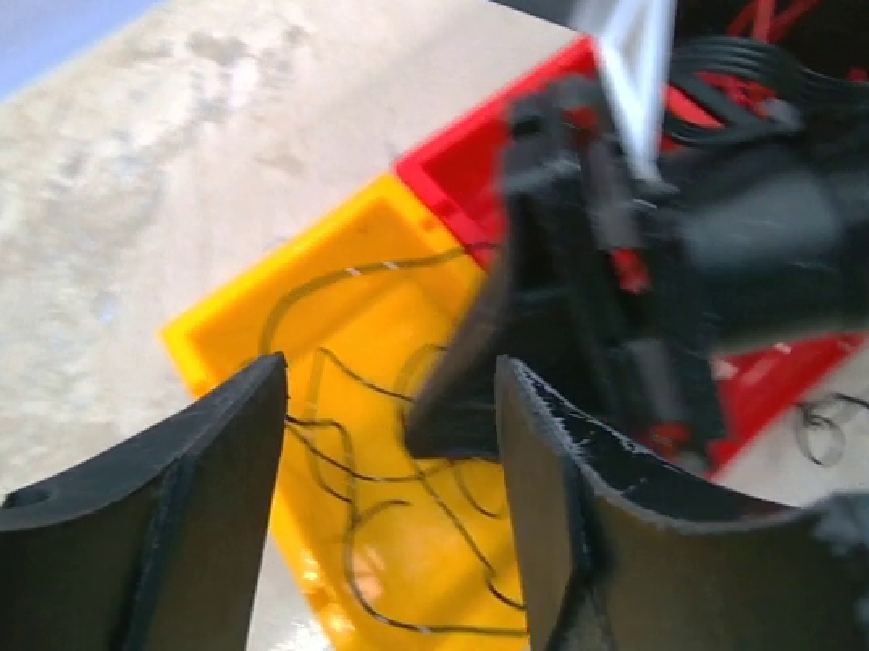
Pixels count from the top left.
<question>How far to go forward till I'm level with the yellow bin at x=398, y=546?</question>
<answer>12mm.</answer>
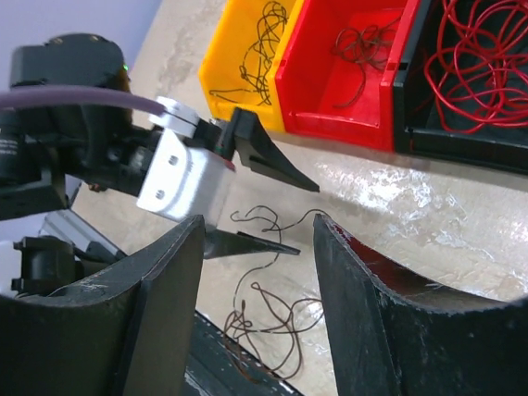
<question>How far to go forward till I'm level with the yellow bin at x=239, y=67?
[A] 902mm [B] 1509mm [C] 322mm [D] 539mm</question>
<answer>[C] 322mm</answer>
